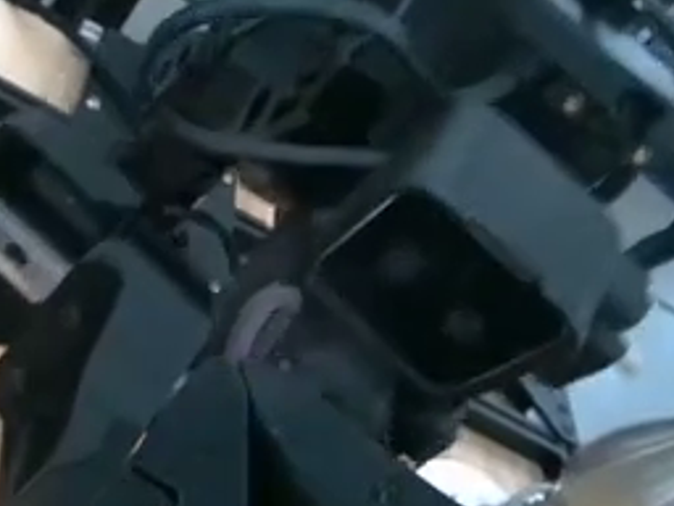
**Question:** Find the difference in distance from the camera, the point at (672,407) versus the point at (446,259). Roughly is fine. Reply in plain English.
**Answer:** The gap is 286 cm.

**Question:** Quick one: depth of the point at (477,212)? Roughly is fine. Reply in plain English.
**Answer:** The camera is 18 cm from the point at (477,212).

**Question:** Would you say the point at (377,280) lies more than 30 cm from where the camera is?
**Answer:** no

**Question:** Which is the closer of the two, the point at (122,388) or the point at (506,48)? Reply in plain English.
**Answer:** The point at (122,388), by the look of it.

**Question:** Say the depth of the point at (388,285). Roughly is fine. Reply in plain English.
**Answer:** About 19 cm.

